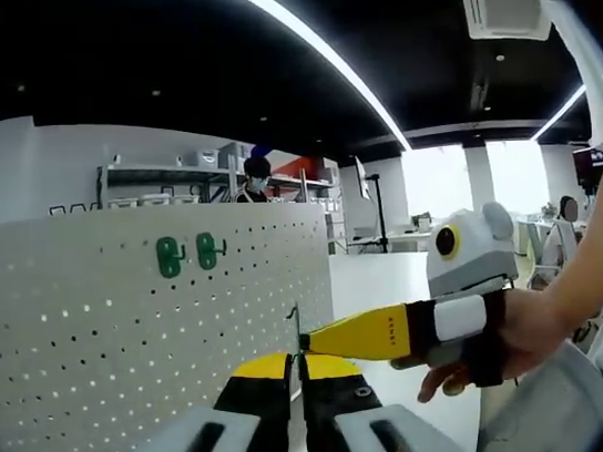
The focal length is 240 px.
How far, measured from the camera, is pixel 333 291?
1073 mm

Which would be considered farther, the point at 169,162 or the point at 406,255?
the point at 169,162

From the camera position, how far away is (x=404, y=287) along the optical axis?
978 millimetres

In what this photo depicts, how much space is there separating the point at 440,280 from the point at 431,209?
18.614 feet

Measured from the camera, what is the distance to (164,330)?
0.205m

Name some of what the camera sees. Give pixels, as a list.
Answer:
- white pegboard (100,338)

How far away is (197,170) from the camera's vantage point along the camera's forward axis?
2439mm

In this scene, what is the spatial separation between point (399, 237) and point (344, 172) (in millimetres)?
2821

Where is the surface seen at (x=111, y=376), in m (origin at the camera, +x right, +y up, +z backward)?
(-0.193, -0.148, -0.140)

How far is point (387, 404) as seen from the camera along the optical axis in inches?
12.18

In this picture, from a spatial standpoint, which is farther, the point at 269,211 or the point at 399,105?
the point at 399,105

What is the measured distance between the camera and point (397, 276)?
118.4 centimetres

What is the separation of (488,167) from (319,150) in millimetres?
4224

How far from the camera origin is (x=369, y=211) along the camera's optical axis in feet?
17.076

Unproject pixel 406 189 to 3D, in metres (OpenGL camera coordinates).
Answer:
(2.540, 0.903, -5.262)

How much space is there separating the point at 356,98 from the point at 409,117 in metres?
1.496

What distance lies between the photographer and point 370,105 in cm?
301.8
